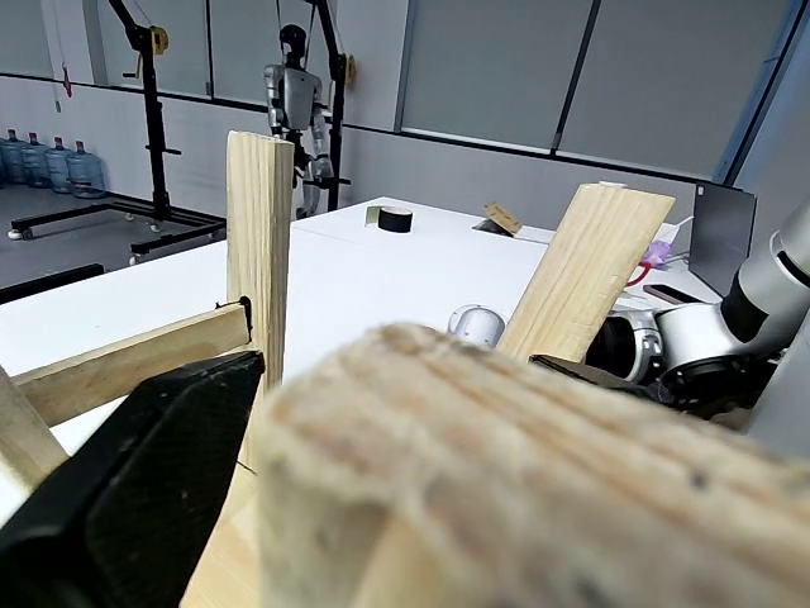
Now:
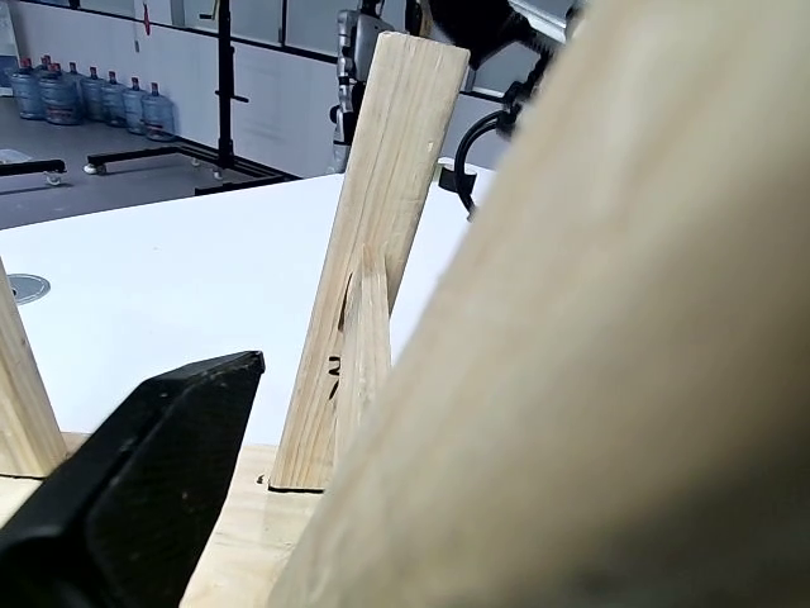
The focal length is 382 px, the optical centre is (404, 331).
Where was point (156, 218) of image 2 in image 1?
[95, 294]
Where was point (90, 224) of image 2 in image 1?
[26, 310]
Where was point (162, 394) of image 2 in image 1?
on the gripper
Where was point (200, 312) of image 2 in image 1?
hidden
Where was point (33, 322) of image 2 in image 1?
out of view
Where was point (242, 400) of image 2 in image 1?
on the gripper
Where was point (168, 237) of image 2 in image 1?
[110, 313]
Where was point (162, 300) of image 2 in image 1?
hidden
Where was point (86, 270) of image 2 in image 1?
[27, 360]
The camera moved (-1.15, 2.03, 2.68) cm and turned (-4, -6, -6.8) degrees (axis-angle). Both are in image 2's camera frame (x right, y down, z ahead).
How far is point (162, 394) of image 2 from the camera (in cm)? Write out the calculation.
Match in image 1: it moves with the camera, so can't triangulate
Depth ≈ 6.6 cm
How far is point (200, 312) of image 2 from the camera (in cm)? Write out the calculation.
Match in image 1: hidden, so can't triangulate
Depth ≈ 36.8 cm
